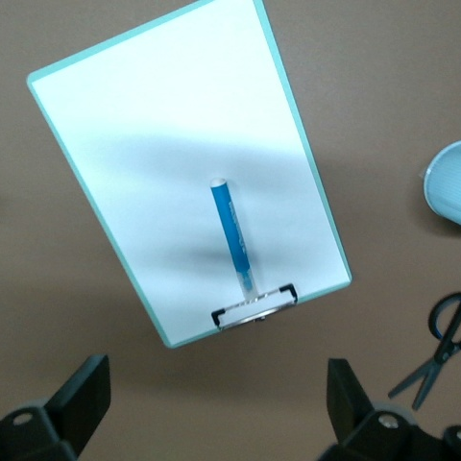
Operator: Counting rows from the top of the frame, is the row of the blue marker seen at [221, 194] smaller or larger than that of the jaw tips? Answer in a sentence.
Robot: The row number is smaller for the blue marker seen at [221, 194].
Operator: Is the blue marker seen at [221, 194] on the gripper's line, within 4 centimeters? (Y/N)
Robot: N.
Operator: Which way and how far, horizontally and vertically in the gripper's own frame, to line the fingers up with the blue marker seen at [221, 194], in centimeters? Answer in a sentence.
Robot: The alignment correction needed for the blue marker seen at [221, 194] in gripper coordinates is 1 centimeter left and 7 centimeters up.
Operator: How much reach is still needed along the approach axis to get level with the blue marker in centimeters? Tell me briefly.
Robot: About 21 centimeters, forward only.
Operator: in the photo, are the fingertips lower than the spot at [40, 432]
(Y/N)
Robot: N.
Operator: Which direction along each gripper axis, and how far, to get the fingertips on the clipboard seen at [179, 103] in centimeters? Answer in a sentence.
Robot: Move 5 centimeters left, 16 centimeters up and 20 centimeters forward.
